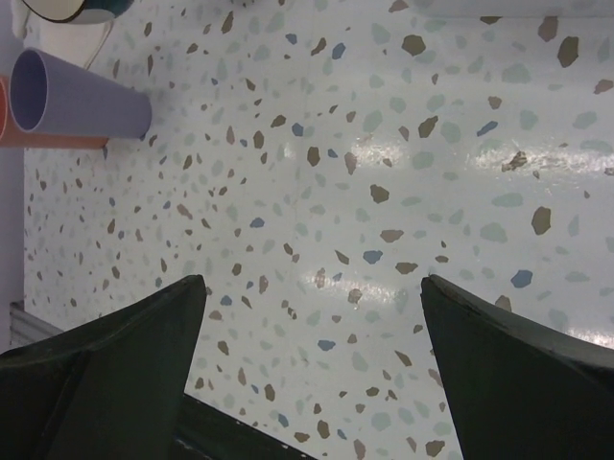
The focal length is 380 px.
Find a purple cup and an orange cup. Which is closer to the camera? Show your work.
Purple cup: at (59, 98), depth ≈ 37.9 cm
Orange cup: at (11, 136), depth ≈ 43.5 cm
Compare the depths: 37.9 < 43.5
Closer: purple cup
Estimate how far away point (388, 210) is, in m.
0.333
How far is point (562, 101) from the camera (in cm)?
26.3
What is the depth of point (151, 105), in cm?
48.4
